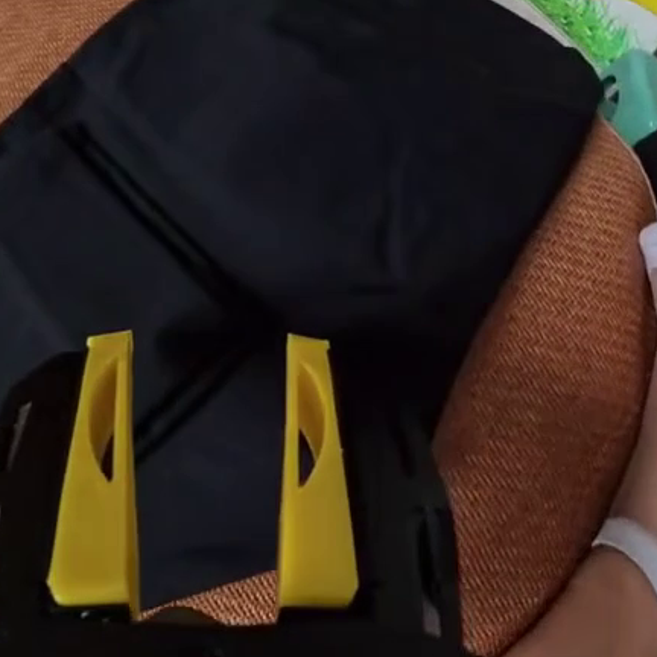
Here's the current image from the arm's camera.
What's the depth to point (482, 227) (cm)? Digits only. 48.1
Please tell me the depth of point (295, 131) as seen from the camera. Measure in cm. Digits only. 46.3
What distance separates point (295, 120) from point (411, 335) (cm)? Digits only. 27.0
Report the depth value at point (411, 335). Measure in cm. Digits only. 44.2
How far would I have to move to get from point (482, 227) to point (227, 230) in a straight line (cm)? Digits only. 28.5
